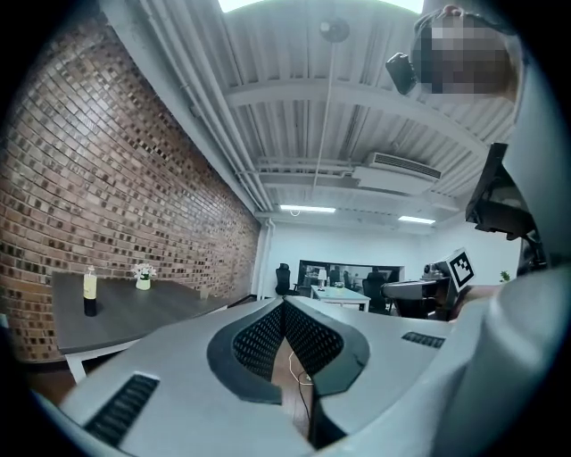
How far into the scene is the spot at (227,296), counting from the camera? 98.2 in
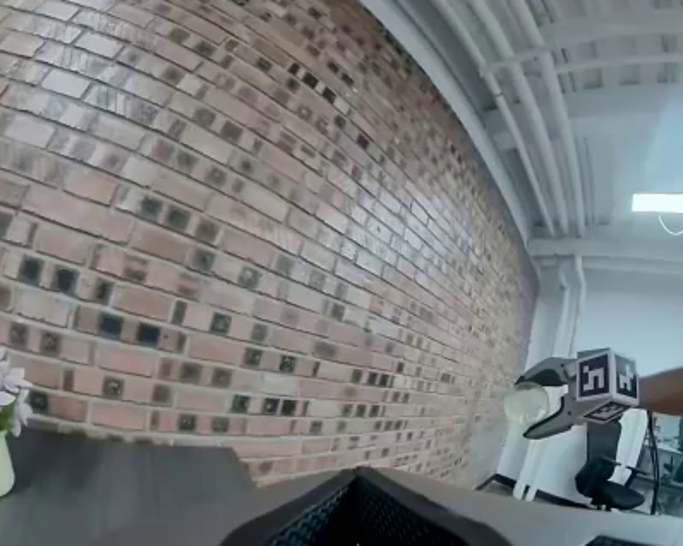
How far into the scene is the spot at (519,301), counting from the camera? 78.8 in
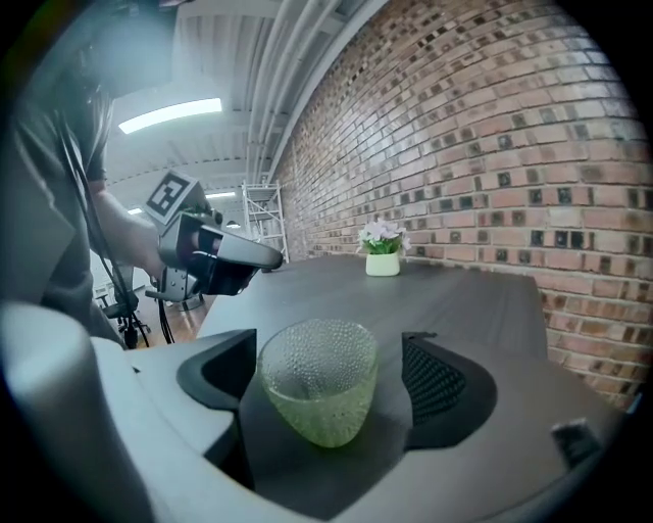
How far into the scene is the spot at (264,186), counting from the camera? 96.9 in
